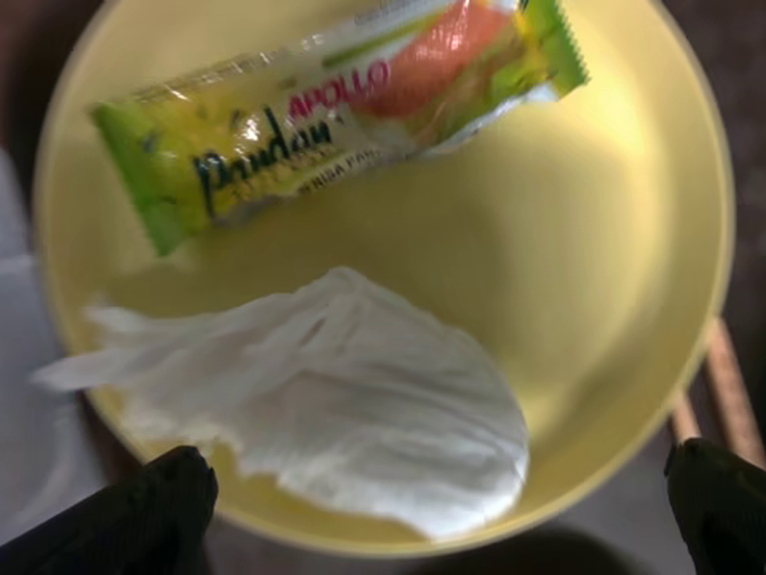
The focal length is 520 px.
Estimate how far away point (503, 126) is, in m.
0.157
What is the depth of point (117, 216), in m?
0.141
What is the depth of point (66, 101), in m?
0.135
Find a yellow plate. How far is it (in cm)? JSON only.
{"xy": [549, 233], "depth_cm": 15.6}
